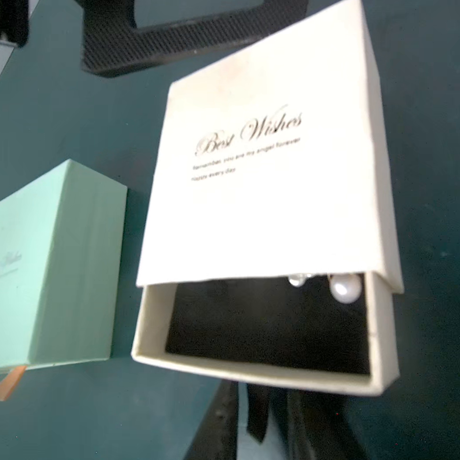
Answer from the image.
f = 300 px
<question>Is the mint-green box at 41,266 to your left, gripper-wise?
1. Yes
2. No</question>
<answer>1</answer>
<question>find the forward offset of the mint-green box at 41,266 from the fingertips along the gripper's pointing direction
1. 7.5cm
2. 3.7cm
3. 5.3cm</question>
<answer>3</answer>
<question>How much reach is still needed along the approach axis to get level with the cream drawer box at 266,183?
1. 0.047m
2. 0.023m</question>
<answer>2</answer>
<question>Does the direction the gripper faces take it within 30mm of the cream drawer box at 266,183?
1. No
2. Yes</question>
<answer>1</answer>
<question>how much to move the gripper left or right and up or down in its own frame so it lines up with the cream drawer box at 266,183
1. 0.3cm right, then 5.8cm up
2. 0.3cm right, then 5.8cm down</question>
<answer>1</answer>
